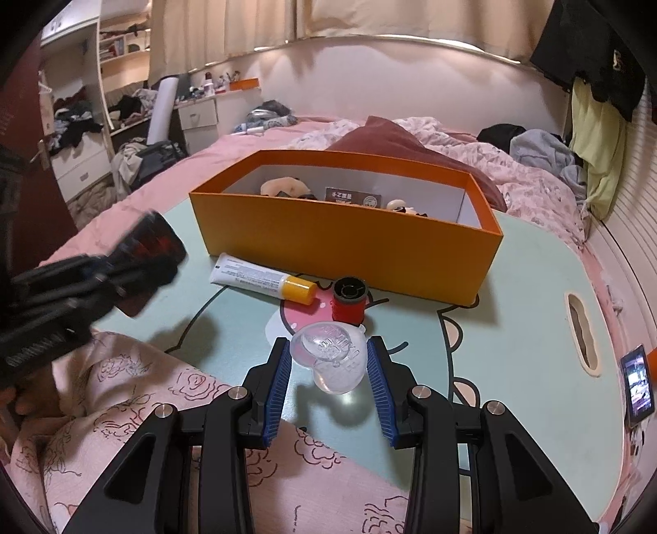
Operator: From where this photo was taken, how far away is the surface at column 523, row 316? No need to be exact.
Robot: 17 cm
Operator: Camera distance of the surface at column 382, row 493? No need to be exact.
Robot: 8 cm
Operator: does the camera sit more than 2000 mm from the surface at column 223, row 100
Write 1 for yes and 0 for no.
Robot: 0
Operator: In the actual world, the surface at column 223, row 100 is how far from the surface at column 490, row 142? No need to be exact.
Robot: 144 cm
